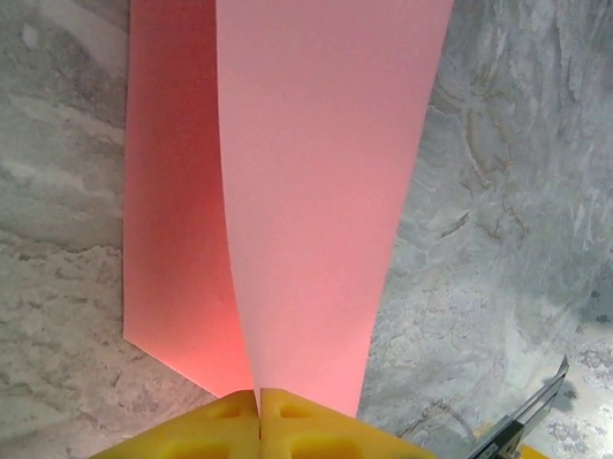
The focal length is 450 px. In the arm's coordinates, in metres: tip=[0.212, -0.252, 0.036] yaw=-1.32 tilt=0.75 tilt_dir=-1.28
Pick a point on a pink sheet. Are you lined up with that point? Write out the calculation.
Pink sheet: at (327, 53)
Spot straight below the gripper: (219, 384)
Error right in the image ≈ 0.044 m
Error up in the image ≈ 0.068 m
Image right, in the arm's axes = (cos(yaw), sin(yaw)) = (cos(-1.32), sin(-1.32)) = (0.248, -0.969)
Image up, in the arm's axes = (-sin(yaw), cos(yaw)) = (0.969, 0.248)
Move = error right × image right + error up × image up = 0.044 × (0.248, -0.969) + 0.068 × (0.969, 0.248) = (0.077, -0.026) m
Goal = tip + move = (0.212, -0.252) + (0.077, -0.026) = (0.289, -0.278) m
Length of the move = √(0.077² + (-0.026)²) = 0.081 m
Lined up (within 0.02 m)? 0.081 ≥ 0.02, so no
